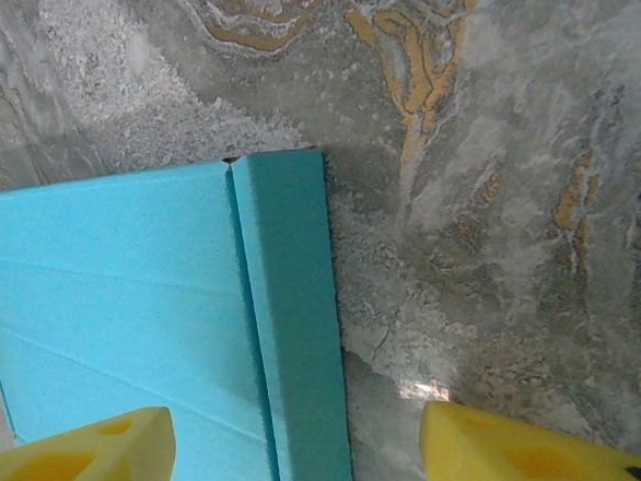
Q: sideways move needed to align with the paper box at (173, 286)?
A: left by 0.030 metres
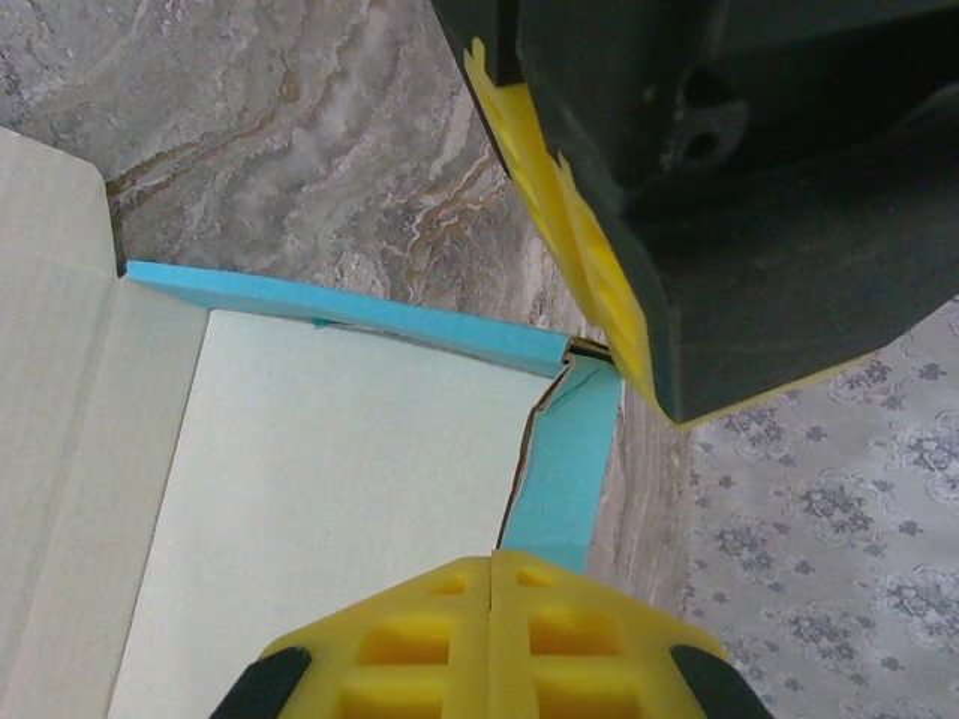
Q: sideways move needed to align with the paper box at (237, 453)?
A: left by 0.065 metres
